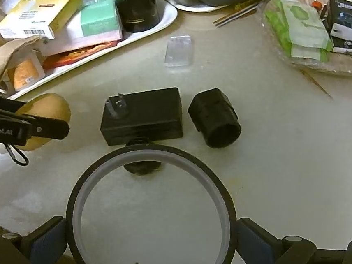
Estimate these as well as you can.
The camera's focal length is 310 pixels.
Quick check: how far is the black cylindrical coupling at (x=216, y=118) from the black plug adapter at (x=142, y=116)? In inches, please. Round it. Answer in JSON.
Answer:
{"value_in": 3}
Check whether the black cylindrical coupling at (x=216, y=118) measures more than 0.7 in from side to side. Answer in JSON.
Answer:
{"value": true}
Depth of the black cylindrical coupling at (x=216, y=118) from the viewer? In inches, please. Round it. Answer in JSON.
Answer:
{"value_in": 11}
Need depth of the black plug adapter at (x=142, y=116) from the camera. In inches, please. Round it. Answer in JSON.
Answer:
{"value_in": 13}
